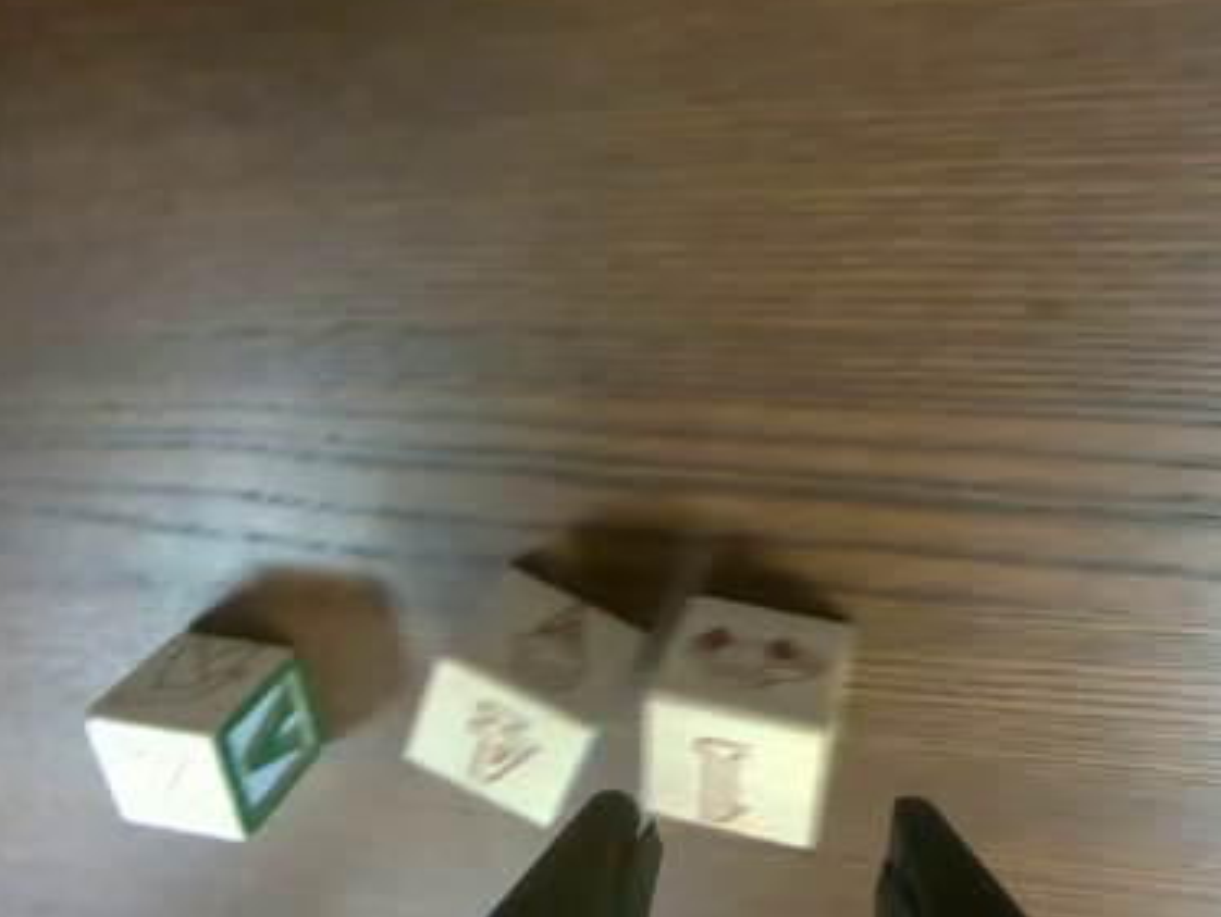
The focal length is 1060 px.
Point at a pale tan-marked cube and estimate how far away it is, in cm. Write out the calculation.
Position in the image: (527, 686)
Opposite edges: (471, 792), (570, 594)
Size in pixels = sqrt((570 - 471)**2 + (792 - 594)**2) = 221 px
Real size ~ 4.0 cm
Depth = focal length * real size / size in pixels = 1060 * 4.0 / 221 = 19.2 cm
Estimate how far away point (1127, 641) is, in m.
0.185
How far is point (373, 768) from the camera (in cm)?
24.4
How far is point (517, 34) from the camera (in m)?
0.162
